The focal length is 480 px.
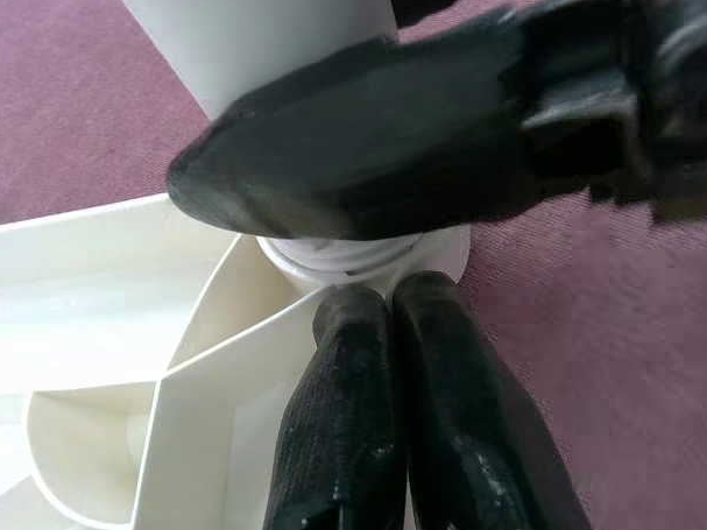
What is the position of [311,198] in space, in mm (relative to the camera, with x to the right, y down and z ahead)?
(-6, -9, 66)

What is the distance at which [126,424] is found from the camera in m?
0.148

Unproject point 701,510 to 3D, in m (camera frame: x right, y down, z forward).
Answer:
(0.067, 0.047, 0.091)

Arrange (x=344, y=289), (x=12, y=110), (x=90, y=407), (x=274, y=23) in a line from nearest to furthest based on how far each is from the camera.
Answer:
(x=274, y=23), (x=344, y=289), (x=90, y=407), (x=12, y=110)

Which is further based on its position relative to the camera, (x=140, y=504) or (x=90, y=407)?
(x=90, y=407)

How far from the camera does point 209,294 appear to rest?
0.396 feet

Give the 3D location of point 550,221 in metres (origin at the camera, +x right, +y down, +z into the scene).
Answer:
(0.053, -0.012, 0.127)

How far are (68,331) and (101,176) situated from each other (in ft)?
0.209

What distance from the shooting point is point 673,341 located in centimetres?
10.6

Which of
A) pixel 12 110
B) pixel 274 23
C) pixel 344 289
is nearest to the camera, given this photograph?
pixel 274 23

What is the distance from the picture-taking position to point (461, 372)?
0.202 ft

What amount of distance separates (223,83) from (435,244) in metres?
0.051

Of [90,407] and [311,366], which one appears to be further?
[90,407]

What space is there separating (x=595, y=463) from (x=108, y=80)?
0.251m

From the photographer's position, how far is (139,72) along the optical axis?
0.225 metres

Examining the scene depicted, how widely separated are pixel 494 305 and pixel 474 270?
0.45 inches

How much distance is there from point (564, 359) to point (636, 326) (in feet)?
0.060

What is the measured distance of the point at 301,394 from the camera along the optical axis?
2.56 inches

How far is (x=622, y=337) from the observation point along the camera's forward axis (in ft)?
0.360

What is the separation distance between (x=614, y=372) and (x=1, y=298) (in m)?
0.215

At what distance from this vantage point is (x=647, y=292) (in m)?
0.112

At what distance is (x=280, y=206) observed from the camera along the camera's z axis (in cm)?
6.9

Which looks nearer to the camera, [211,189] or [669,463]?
[211,189]
